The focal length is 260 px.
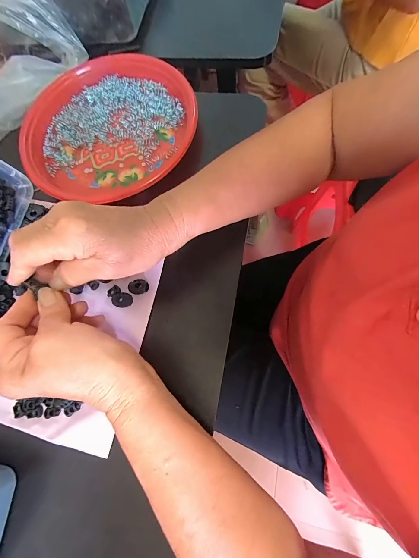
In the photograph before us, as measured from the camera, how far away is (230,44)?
30.18 inches

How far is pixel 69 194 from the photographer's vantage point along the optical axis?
31.7cm

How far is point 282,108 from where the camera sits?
0.769 metres

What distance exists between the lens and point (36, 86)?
0.366 metres

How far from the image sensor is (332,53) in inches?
21.52

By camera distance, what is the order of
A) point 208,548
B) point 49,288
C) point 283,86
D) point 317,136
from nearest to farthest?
1. point 208,548
2. point 49,288
3. point 317,136
4. point 283,86

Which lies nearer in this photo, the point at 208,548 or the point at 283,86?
the point at 208,548

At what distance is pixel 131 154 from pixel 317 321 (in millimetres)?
316

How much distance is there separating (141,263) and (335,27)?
778 mm

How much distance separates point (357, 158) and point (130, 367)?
0.979ft

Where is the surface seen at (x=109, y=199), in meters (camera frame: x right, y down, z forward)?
(-0.120, -0.097, 0.307)

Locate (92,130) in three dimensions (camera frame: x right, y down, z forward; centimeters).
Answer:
(-16.5, -20.8, 35.8)

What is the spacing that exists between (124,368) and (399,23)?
72.4 cm

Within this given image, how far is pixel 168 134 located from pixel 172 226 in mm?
199

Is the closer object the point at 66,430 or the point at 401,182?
the point at 401,182

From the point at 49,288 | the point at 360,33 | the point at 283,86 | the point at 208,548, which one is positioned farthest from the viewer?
the point at 283,86

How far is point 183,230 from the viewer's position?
0.748 ft

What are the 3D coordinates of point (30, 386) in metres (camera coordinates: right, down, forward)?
(-0.121, 0.072, 0.172)

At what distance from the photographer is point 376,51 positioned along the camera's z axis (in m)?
0.514

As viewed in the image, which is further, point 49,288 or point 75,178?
point 75,178

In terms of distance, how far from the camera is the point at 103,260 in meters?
0.188

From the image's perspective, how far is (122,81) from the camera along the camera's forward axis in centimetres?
37.2

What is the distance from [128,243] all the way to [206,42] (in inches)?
35.42
